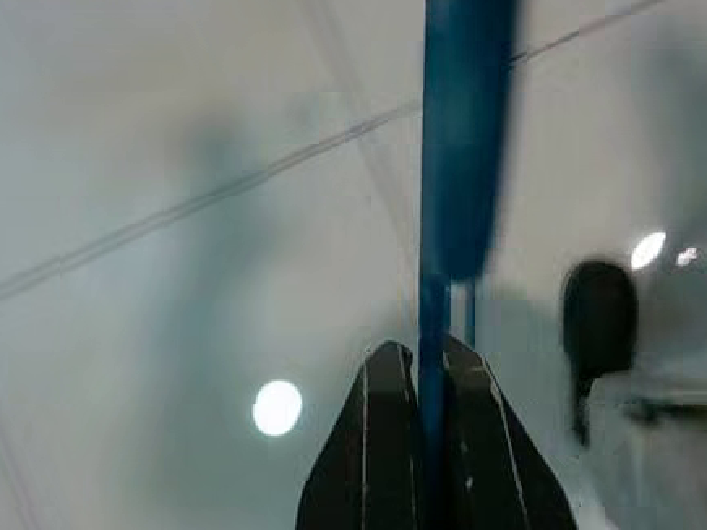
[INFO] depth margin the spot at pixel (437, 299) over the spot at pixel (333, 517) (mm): 20
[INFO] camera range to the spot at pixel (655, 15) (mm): 636
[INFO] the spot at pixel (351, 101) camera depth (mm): 689
